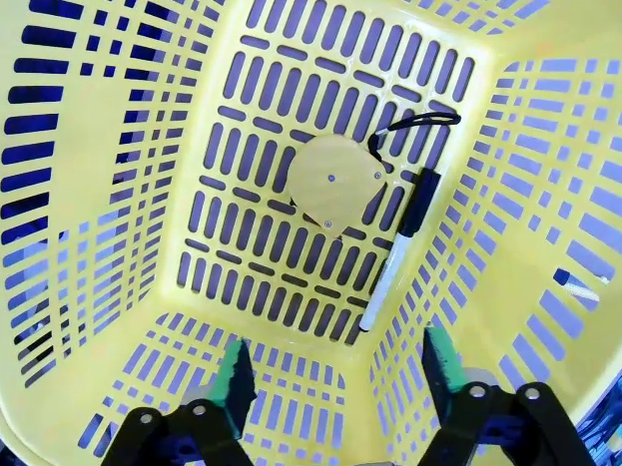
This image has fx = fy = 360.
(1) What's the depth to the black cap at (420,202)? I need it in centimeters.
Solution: 24.4 cm
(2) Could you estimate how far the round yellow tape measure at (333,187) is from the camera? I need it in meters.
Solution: 0.233 m
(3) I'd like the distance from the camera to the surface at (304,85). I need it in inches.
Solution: 9.2 in
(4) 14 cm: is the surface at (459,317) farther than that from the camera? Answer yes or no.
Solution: Yes
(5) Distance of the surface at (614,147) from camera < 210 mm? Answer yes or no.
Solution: Yes
